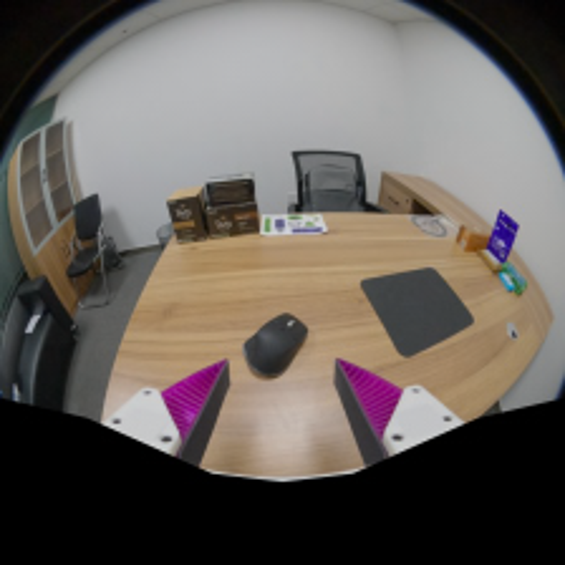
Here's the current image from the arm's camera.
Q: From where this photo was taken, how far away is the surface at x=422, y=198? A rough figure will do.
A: 97cm
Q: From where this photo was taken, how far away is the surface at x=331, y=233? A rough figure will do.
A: 64cm
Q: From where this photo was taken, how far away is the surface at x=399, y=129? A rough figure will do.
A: 136cm
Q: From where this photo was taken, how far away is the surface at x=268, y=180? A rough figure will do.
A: 167cm
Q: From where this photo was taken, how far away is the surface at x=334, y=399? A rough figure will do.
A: 29cm
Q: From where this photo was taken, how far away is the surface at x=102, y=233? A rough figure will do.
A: 138cm
